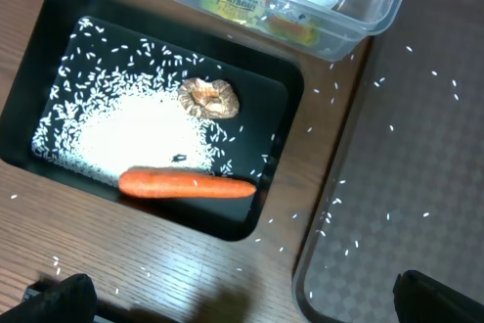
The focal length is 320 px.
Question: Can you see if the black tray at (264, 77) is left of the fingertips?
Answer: no

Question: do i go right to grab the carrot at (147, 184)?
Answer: no

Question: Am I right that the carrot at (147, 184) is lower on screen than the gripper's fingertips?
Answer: no

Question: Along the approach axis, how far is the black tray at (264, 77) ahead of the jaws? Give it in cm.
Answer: 29.0 centimetres

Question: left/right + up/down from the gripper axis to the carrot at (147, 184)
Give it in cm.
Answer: left 9.9 centimetres, down 7.5 centimetres

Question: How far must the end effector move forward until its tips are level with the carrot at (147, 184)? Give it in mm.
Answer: 212 millimetres

